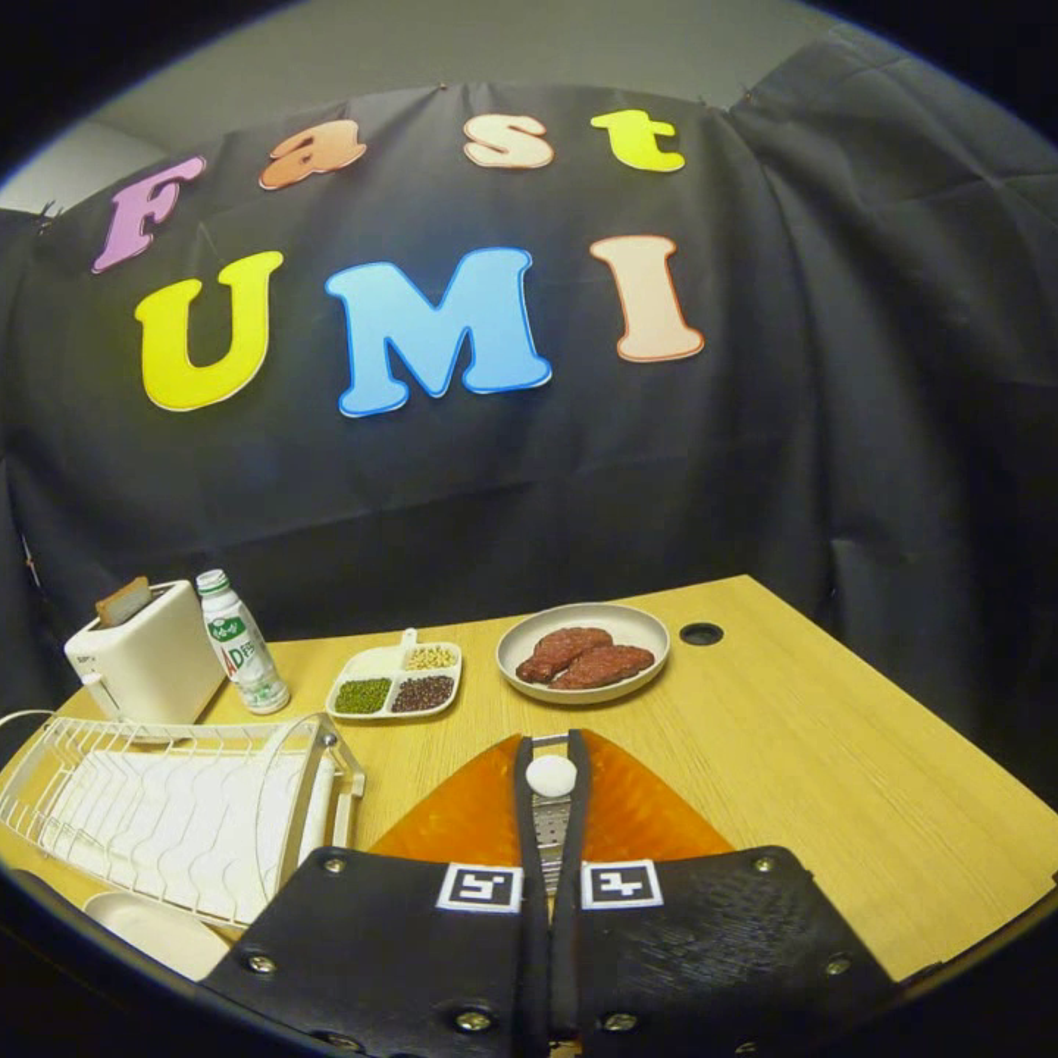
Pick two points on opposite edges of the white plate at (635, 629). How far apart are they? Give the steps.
Physical size: about 19.1 cm
Edge pixels: (497, 653), (667, 653)
Apparent size = 667 - 497 = 170 px
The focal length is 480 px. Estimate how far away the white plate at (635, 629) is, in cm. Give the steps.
Depth = focal length * physical size / apparent size = 480 * 19.1 / 170 = 53.9 cm
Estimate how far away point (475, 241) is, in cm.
69.6
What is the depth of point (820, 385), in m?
0.831
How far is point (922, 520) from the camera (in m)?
0.701
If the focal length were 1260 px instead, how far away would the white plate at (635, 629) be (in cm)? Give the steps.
Depth = focal length * physical size / apparent size = 1260 * 19.1 / 170 = 141.6 cm
